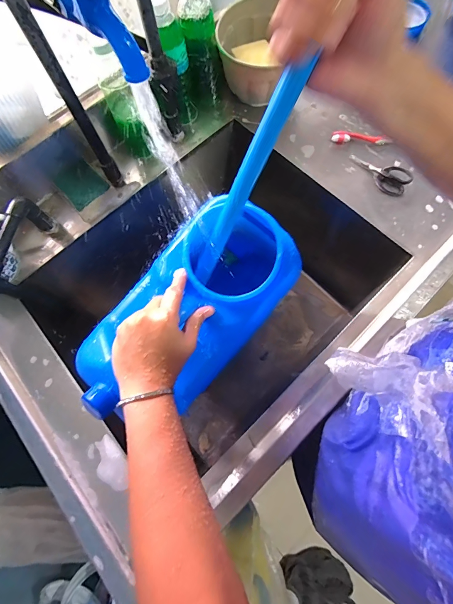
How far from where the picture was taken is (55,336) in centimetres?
55.7

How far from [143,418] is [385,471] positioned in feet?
0.687

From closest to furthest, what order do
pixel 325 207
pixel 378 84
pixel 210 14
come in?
pixel 378 84 → pixel 210 14 → pixel 325 207

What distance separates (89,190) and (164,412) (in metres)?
0.425

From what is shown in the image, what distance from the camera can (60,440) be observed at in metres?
0.478

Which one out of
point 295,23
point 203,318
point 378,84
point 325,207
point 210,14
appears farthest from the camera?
point 325,207

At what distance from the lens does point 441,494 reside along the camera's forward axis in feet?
0.651

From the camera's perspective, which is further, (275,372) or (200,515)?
(275,372)

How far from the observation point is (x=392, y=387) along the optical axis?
259 millimetres

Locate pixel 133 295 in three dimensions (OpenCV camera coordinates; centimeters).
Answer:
(-13.0, -1.2, 44.9)

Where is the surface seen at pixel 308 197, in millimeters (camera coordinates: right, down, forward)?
(195, -253, 747)

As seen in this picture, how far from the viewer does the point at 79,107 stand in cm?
43.3

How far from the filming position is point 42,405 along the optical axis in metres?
0.493

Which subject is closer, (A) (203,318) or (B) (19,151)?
(A) (203,318)

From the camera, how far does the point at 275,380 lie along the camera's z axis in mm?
833

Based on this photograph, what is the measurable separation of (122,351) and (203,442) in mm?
518

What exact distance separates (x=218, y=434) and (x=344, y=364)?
1.936 ft

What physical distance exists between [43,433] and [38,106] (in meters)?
0.509

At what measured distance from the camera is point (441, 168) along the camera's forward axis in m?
0.288

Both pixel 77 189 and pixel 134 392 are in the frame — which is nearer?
pixel 134 392

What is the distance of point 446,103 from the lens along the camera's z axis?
9.78 inches

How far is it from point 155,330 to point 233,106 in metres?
0.521

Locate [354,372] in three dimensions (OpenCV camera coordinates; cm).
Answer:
(10.6, 5.6, 27.6)
